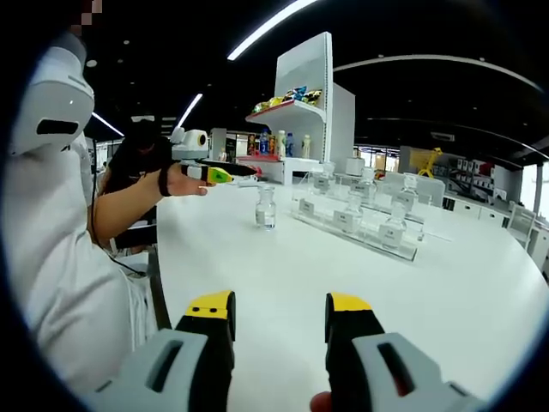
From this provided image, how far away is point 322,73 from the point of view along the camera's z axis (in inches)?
42.61

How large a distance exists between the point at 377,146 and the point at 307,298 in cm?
588.8

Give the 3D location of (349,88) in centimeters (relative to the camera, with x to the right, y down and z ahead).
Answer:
(152.1, -268.6, 326.3)

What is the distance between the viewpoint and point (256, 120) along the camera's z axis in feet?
4.863

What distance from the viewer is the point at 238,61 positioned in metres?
2.483

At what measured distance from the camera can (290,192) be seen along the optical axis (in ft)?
2.800

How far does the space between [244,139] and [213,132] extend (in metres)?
1.310

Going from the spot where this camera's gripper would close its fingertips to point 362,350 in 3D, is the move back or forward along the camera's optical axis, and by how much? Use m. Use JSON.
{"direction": "back", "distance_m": 0.083}

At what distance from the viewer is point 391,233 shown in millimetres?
294

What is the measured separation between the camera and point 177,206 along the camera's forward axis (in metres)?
0.529

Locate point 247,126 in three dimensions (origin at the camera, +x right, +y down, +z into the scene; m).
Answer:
(-1.268, -2.920, 6.020)

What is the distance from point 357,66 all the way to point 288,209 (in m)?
3.270

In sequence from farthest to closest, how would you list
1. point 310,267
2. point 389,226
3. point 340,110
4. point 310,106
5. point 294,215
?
point 340,110, point 310,106, point 294,215, point 389,226, point 310,267

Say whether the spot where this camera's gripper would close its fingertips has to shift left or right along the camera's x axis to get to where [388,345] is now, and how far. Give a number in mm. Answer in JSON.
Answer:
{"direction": "right", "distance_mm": 28}

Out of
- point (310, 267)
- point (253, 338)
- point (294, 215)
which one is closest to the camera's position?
point (253, 338)

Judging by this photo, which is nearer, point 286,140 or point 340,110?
point 286,140

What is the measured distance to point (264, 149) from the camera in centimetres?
127.6

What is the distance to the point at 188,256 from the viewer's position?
0.259m

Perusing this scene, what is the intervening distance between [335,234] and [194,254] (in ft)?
0.952

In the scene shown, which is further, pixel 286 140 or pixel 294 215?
pixel 286 140

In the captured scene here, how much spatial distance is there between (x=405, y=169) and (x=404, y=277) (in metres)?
5.566

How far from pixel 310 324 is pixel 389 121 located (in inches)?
231.91

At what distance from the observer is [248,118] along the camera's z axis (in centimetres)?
148.8

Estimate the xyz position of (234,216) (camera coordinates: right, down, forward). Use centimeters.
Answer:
(-12.7, 2.5, 47.0)

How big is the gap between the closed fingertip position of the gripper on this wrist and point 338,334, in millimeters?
69

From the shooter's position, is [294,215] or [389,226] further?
[294,215]

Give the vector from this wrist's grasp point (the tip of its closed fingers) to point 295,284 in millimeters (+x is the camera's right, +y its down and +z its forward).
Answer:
(6, 45, 91)
